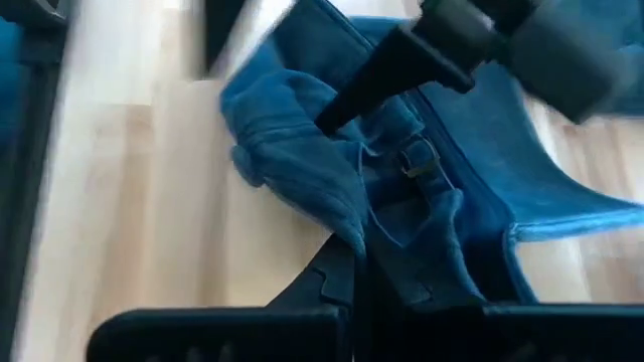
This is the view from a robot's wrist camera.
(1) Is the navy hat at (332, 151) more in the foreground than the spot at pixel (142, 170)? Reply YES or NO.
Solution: YES
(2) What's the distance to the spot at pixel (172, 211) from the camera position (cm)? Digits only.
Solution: 17.9
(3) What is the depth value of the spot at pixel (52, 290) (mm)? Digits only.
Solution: 161
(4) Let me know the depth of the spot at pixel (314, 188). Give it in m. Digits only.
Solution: 0.102
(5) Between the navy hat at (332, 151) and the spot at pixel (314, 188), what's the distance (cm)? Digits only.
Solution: 1.9
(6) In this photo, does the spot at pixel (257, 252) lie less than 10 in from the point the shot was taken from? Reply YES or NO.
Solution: YES
